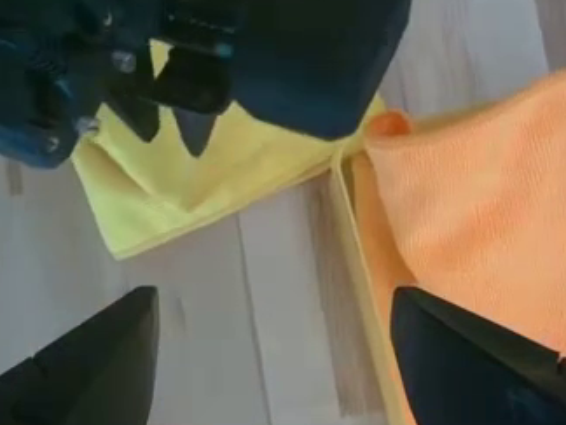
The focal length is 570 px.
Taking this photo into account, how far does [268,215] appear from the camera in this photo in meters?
0.365

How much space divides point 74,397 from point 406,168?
0.245 metres

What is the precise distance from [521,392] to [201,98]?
141mm

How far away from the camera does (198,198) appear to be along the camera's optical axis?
340mm

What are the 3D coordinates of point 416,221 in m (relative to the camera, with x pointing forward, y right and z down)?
(0.301, 0.067, 0.004)

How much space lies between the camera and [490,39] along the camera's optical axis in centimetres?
38.9

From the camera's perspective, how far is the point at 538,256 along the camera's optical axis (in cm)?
30.9

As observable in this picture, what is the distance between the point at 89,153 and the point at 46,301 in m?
0.098

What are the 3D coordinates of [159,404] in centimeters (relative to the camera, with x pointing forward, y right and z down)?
(34.9, -7.8, 12.0)

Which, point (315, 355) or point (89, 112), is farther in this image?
point (315, 355)

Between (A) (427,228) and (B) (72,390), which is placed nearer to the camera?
(B) (72,390)

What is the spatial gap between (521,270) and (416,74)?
14.5 centimetres

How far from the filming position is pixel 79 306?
34.6 cm

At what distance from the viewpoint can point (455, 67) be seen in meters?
0.385

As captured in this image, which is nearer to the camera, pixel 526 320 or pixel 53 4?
pixel 53 4

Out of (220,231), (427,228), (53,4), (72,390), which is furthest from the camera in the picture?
(220,231)

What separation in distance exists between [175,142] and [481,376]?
0.924 ft

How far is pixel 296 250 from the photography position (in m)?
0.365

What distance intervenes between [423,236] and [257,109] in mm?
165

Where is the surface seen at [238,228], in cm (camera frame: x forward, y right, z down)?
(36.2, -2.9, 1.0)

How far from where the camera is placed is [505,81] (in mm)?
389

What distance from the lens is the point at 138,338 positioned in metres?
0.085

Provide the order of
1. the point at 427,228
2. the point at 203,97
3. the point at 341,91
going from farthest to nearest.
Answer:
the point at 427,228 → the point at 203,97 → the point at 341,91
